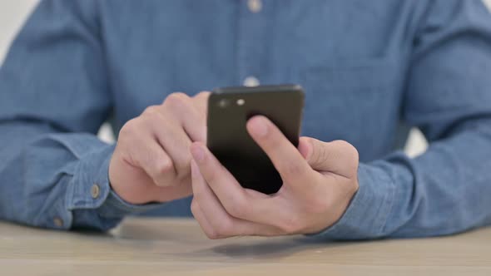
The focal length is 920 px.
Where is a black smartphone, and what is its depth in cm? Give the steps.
Location: (238, 136)
Edge pixels: (239, 182), (265, 86)
Apparent size = √((265 − 239)² + (182 − 86)²) = 99 px
True size ≈ 6.6 cm
Depth = focal length × true size ÷ apparent size = 920 × 6.6 ÷ 99 = 61.3 cm
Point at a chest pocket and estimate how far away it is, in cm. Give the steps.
Location: (354, 104)
Edge pixels: (305, 98), (398, 110)
Apparent size = √((398 − 305)² + (110 − 98)²) = 94 px
True size ≈ 10.6 cm
Depth = focal length × true size ÷ apparent size = 920 × 10.6 ÷ 94 = 103.7 cm
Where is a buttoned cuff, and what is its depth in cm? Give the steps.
Location: (95, 194)
Edge pixels: (83, 145), (99, 229)
Apparent size = √((99 − 83)² + (229 − 145)²) = 86 px
True size ≈ 7.4 cm
Depth = focal length × true size ÷ apparent size = 920 × 7.4 ÷ 86 = 79.2 cm
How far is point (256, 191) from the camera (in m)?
0.65
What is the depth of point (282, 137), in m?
0.59
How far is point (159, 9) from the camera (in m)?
1.06
